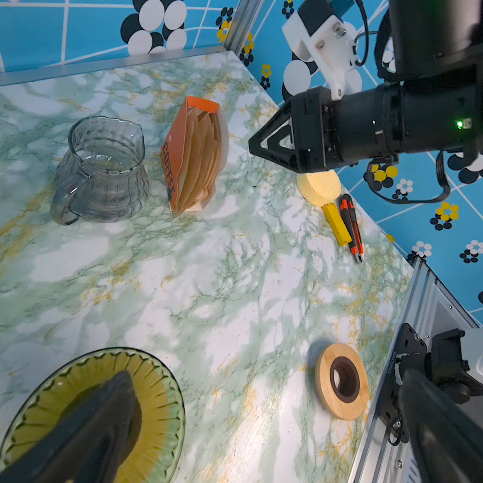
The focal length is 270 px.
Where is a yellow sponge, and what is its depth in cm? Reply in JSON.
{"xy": [319, 187], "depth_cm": 58.6}
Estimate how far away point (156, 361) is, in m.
0.194
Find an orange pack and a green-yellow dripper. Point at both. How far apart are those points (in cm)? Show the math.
Orange pack: pixel (196, 161), depth ≈ 38.7 cm
Green-yellow dripper: pixel (154, 407), depth ≈ 19.5 cm
Offset in the image plane ≈ 20.8 cm
Depth offset = 38.7 - 19.5 = 19.2 cm
Distance = √(offset in the image plane² + depth offset²) = √(20.8² + 19.2²) = 28.3 cm
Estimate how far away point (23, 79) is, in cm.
39.8
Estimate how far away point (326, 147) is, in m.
0.241
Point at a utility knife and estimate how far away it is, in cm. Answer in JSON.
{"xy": [351, 225], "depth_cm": 61.6}
